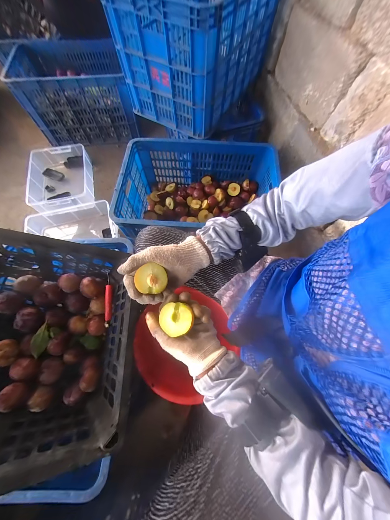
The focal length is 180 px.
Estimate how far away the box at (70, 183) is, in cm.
91.4
